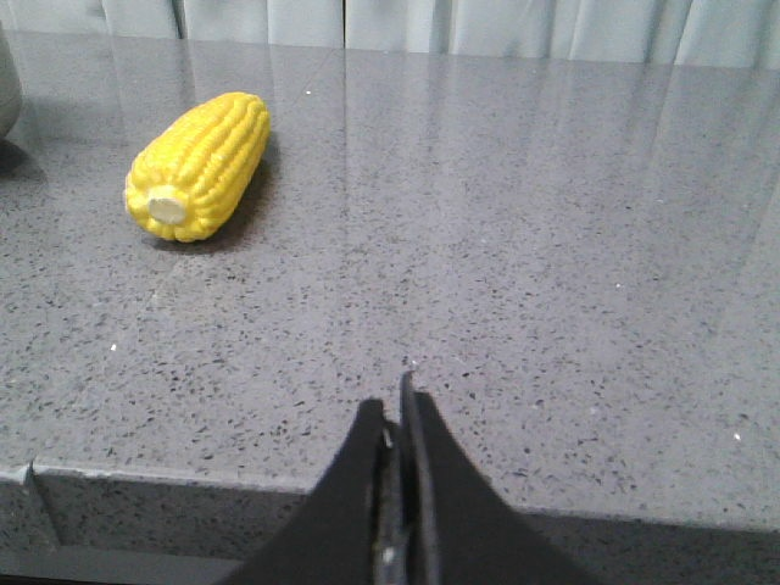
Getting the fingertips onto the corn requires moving 9.6 cm to the left, 1.6 cm up and 17.7 cm forward.
